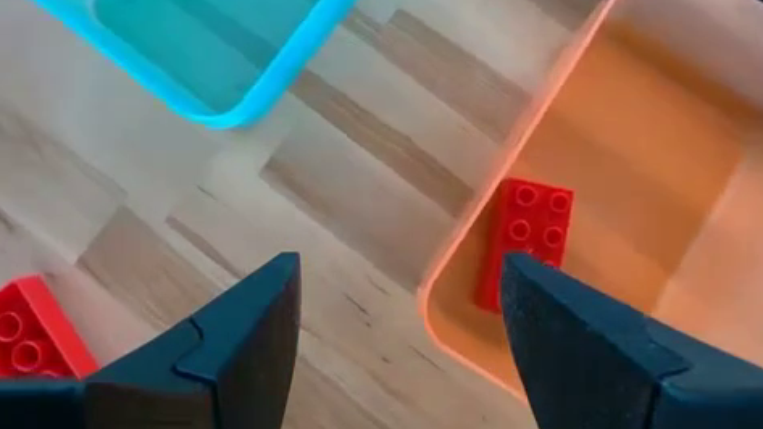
Q1. Should someone behind the camera, looking the same way, grab the red block at (29, 345) with their right or left hand if they want to reach across their body?
A1. Right

Q2. To hide the red block at (29, 345), which half of the photo should you cover, the right or left?
A2. Left

